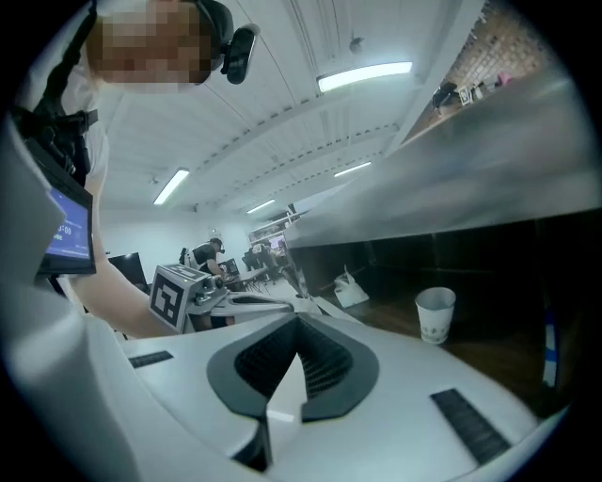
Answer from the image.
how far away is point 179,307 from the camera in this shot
Looks like 12.5 cm.
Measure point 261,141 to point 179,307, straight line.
Estimated: 277.7 cm.
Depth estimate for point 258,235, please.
Roughly 409.2 cm from the viewpoint.
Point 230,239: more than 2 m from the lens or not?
yes
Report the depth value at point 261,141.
Around 215.3 cm.
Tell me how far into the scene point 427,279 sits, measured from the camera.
37.9 cm, roughly.
